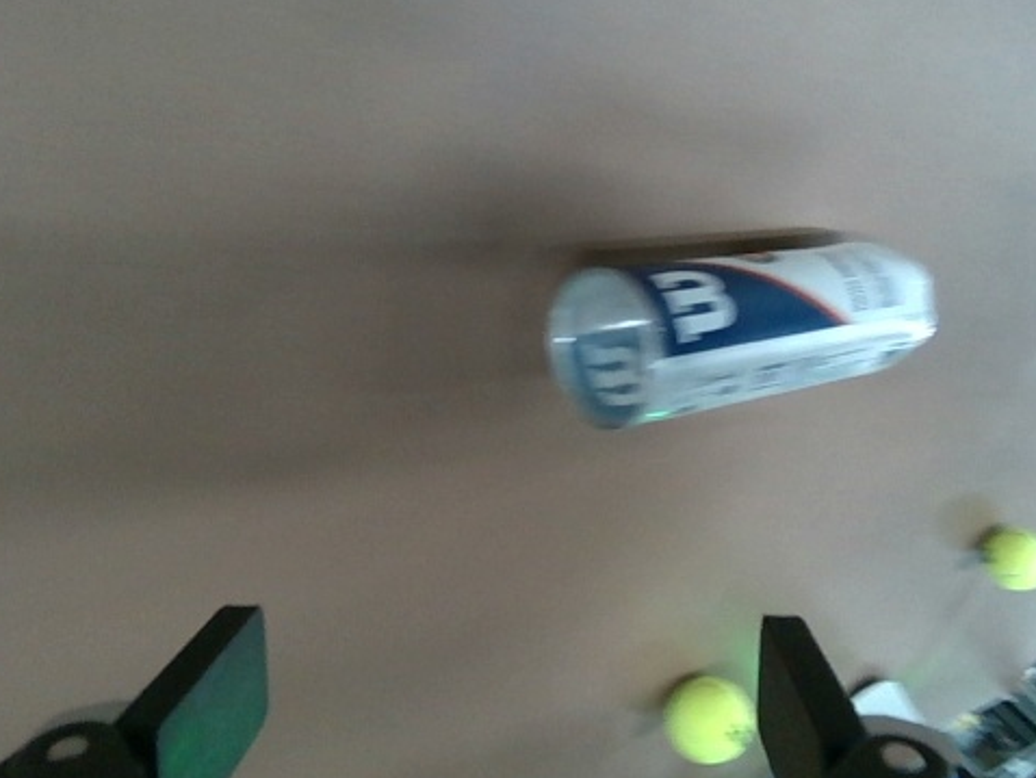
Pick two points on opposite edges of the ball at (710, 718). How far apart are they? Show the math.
Actual size ≈ 6.6 cm
Edge pixels: (710, 677), (710, 763)
Size in the image = 763 - 677 = 86 px
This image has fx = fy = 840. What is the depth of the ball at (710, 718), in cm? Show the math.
Depth = focal length · actual size / size in the image = 840 · 6.6 / 86 = 64.5 cm
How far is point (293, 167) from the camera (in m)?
0.301
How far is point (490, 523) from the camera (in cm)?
46.1
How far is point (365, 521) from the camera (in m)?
0.409
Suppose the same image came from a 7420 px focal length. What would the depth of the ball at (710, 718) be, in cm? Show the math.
Depth = focal length · actual size / size in the image = 7420 · 6.6 / 86 = 569.4 cm
